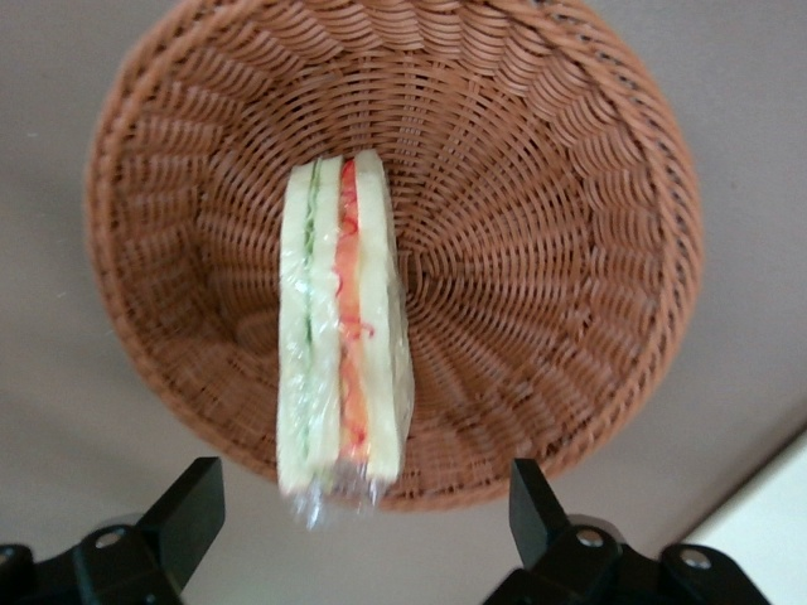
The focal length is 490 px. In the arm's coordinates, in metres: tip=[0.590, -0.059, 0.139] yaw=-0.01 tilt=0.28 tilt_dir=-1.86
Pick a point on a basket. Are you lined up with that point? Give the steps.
Basket: at (542, 227)
Going straight down, the gripper lands at: (385, 390)
Offset right in the image ≈ 0.077 m
Offset up in the image ≈ 0.043 m
Image right, in the arm's axes = (cos(yaw), sin(yaw)) = (cos(-0.01), sin(-0.01)) = (1.000, -0.010)
Image up, in the arm's axes = (-sin(yaw), cos(yaw)) = (0.010, 1.000)
Move = offset right × image right + offset up × image up = 0.077 × (1.000, -0.010) + 0.043 × (0.010, 1.000) = (0.077, 0.042) m
New position = tip + move = (0.590, -0.059) + (0.077, 0.042) = (0.667, -0.017) m
Length of the move = √(0.077² + 0.042²) = 0.088 m
Lined up (within 0.02 m)? 0.088 ≥ 0.02, so no
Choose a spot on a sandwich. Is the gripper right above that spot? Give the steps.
Sandwich: at (339, 340)
Going straight down, the gripper lands at: (385, 390)
Offset right in the image ≈ -0.020 m
Offset up in the image ≈ 0.018 m
Image right, in the arm's axes = (cos(yaw), sin(yaw)) = (cos(-0.01), sin(-0.01)) = (1.000, -0.010)
Image up, in the arm's axes = (-sin(yaw), cos(yaw)) = (0.010, 1.000)
Move = offset right × image right + offset up × image up = -0.020 × (1.000, -0.010) + 0.018 × (0.010, 1.000) = (-0.020, 0.018) m
New position = tip + move = (0.590, -0.059) + (-0.020, 0.018) = (0.570, -0.041) m
Length of the move = √((-0.020)² + 0.018²) = 0.027 m
Lined up (within 0.02 m)? 0.027 ≥ 0.02, so no
